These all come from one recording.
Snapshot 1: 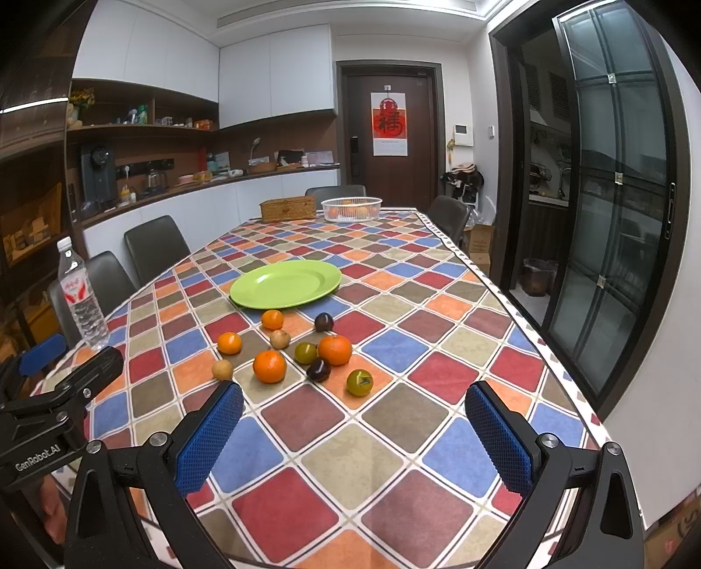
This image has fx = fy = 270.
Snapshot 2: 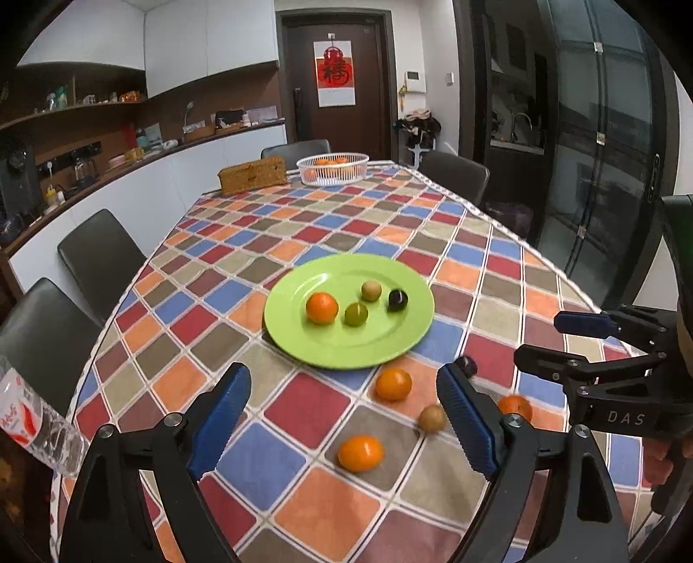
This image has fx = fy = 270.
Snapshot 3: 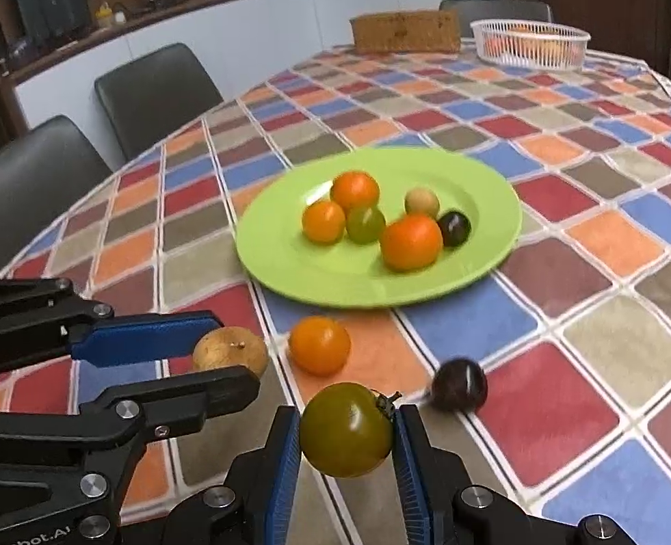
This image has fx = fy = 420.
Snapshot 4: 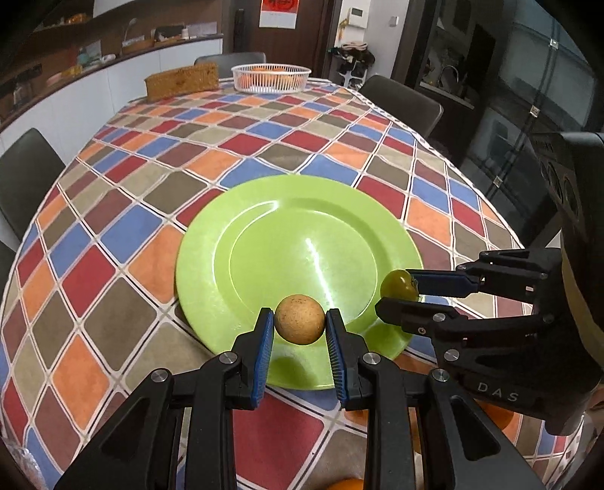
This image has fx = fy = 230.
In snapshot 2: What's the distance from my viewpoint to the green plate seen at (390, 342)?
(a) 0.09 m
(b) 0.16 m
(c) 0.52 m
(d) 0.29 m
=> d
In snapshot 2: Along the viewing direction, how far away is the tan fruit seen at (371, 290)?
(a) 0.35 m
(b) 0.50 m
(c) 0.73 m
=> a
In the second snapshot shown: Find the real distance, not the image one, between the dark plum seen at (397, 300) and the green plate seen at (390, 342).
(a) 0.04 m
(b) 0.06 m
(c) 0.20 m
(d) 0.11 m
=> b
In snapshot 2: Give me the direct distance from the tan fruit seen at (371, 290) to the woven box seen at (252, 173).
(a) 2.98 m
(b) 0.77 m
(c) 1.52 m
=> b
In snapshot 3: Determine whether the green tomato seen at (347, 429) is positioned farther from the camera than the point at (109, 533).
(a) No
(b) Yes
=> b
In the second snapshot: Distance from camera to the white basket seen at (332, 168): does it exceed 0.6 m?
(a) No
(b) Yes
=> b
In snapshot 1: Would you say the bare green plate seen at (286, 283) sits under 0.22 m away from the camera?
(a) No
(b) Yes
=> a
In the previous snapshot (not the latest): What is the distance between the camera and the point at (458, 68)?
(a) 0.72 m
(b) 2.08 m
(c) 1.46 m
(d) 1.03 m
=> a
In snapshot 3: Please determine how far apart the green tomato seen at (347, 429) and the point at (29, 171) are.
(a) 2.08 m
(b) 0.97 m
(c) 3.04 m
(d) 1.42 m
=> b
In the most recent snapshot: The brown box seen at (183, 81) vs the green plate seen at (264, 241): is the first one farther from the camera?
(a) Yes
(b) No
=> a
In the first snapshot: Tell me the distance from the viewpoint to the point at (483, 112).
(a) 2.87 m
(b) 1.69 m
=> b
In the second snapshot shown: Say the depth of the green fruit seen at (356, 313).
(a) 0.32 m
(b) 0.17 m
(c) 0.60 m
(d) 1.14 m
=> a
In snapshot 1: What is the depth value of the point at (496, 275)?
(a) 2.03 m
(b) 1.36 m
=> a
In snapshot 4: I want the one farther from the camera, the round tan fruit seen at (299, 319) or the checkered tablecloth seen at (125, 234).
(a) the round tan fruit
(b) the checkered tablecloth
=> b
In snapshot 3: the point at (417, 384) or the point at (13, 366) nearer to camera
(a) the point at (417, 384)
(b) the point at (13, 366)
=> b
